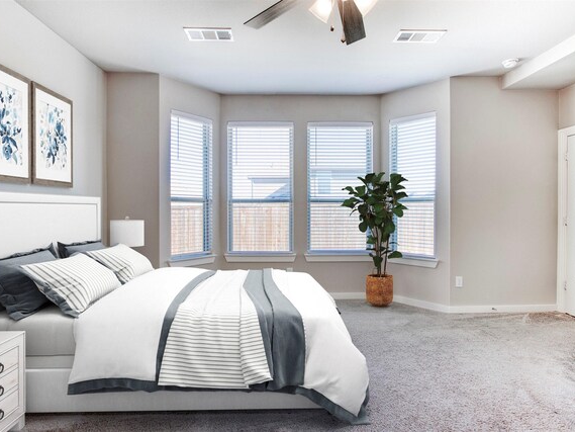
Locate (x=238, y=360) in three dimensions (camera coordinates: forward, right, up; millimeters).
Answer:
(2008, -256, -764)

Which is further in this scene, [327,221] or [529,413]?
[327,221]

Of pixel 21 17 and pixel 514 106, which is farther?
pixel 514 106

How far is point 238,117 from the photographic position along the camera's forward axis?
5028 millimetres

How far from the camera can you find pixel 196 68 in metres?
4.09

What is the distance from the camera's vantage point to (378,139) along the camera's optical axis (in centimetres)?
510

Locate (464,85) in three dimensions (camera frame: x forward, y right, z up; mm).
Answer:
(4359, 2061, 1518)

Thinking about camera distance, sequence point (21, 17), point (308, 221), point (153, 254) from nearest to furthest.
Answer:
point (21, 17)
point (153, 254)
point (308, 221)

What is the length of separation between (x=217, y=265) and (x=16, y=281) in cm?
288

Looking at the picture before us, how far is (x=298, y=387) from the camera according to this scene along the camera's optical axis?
2.04 meters

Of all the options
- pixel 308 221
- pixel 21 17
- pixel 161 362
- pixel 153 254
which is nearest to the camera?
pixel 161 362

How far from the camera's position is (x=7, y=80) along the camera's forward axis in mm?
2696

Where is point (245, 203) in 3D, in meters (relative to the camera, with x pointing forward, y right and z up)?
(5.08, -0.57, 0.16)

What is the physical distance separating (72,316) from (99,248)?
106 centimetres

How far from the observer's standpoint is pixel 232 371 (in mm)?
2007

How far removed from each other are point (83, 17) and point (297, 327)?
2.91 m

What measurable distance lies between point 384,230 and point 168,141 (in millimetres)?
2761

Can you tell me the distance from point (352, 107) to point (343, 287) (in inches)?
95.6

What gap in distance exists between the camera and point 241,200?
506 centimetres

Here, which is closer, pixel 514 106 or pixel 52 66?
pixel 52 66

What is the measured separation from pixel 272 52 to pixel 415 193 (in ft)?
8.01

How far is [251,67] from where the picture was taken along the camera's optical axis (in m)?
4.04

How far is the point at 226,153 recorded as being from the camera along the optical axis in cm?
505
